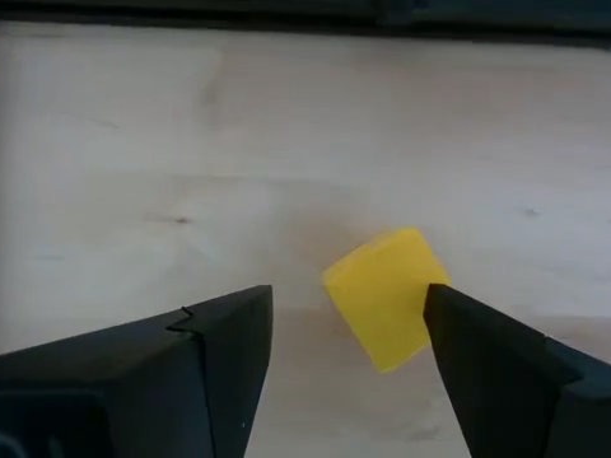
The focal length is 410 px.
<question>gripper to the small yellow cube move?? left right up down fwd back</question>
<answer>right 9mm, down 5mm, forward 6mm</answer>
